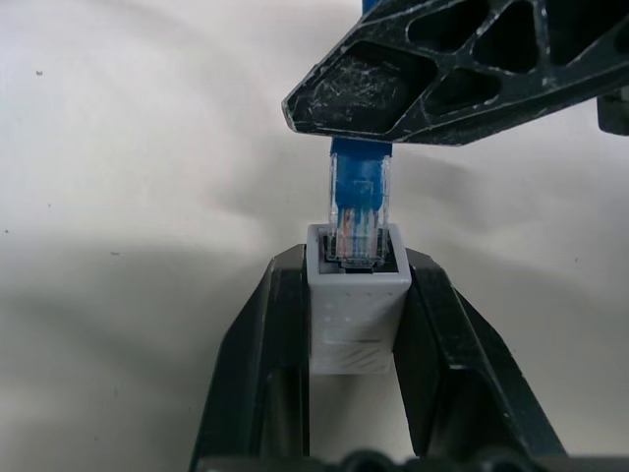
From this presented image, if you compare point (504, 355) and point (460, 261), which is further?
point (460, 261)

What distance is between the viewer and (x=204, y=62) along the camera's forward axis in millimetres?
158

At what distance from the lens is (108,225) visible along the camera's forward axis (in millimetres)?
116

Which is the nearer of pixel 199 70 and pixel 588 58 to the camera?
pixel 588 58

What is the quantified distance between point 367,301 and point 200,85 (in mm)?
117

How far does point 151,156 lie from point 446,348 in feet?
0.371

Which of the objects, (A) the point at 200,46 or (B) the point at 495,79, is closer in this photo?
(B) the point at 495,79

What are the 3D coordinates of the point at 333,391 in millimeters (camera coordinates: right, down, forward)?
(5, 38, 96)

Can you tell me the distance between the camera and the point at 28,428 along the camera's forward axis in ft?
0.273

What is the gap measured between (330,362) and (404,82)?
61 millimetres

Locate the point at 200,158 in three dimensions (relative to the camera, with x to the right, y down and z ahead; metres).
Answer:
(-0.039, -0.027, 0.132)

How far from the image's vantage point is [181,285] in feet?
0.351

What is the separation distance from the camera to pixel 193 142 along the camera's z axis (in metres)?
0.136

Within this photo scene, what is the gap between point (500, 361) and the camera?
0.207ft

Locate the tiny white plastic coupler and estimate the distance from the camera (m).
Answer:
(355,314), 0.080 m

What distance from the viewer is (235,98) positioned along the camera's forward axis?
149mm

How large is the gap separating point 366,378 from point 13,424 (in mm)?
80

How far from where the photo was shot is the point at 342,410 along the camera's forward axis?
0.310 ft
